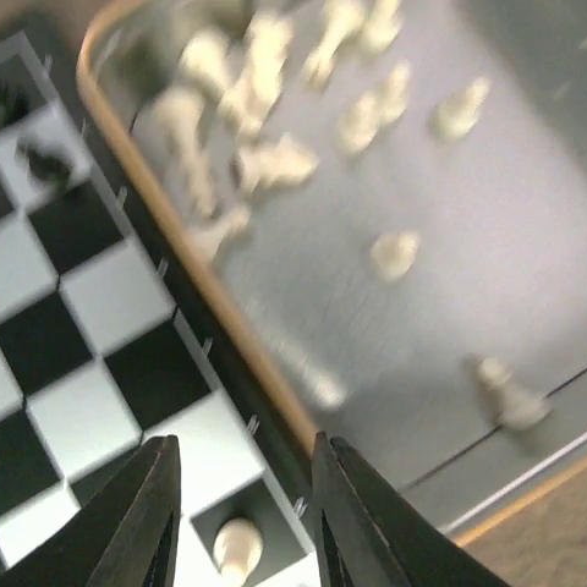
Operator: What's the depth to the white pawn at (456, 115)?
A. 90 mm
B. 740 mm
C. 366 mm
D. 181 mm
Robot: D
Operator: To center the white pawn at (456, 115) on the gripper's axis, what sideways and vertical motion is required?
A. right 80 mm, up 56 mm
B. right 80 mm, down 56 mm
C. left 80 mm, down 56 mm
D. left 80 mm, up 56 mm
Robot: A
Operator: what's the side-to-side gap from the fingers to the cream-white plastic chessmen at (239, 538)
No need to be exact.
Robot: left 2 mm
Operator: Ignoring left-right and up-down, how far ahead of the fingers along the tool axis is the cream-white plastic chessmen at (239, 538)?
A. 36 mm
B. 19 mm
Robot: A
